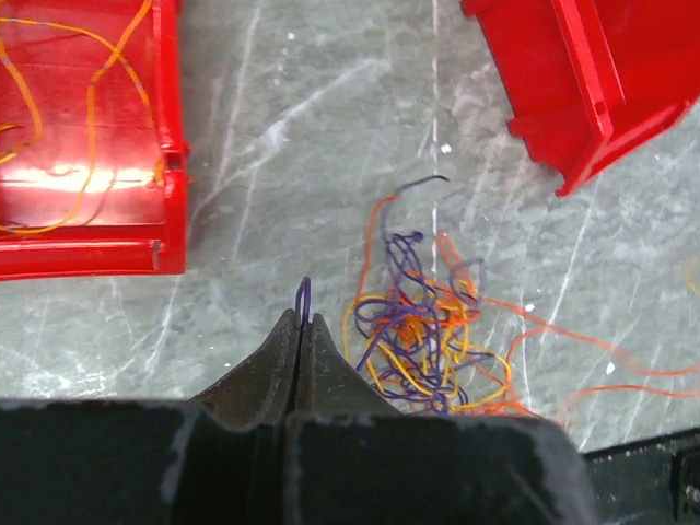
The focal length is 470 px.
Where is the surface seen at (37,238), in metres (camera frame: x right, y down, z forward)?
(-0.151, -0.011, 0.219)

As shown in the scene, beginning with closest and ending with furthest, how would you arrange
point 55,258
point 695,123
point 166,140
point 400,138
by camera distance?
point 166,140, point 55,258, point 400,138, point 695,123

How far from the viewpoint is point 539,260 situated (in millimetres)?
375

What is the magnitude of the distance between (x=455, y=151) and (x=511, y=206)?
0.062 metres

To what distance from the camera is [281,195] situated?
0.979 ft

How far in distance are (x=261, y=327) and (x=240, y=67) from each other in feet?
0.530

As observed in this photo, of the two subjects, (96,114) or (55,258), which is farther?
(96,114)

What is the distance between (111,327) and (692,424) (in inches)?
20.33

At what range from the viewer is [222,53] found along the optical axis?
0.277m

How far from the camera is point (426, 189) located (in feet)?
1.094

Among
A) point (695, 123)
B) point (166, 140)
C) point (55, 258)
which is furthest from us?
point (695, 123)

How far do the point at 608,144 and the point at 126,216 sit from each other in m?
0.315

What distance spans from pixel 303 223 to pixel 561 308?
0.741 feet

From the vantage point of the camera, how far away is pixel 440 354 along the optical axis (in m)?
0.349

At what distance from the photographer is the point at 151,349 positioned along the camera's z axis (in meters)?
0.281

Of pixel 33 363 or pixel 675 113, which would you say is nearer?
pixel 33 363

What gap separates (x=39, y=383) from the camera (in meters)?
0.261

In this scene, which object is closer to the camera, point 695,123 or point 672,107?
point 672,107

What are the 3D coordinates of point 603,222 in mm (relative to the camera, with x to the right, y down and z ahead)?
(206, -32, 393)

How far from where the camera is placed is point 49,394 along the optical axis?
0.865ft

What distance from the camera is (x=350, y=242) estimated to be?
31.8 cm

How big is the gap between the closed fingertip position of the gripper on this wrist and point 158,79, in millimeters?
127

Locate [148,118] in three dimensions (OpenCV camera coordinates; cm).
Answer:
(-11.5, -8.2, 26.2)

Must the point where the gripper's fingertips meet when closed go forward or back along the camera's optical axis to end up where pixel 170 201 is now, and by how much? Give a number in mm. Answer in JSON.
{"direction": "forward", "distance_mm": 59}

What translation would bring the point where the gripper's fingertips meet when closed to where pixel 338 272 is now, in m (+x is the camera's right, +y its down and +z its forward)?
(0.006, -0.011, 0.169)

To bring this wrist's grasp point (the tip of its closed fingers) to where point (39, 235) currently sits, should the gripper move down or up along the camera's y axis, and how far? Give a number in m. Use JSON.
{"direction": "up", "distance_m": 0.032}

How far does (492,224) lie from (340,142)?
0.131 metres
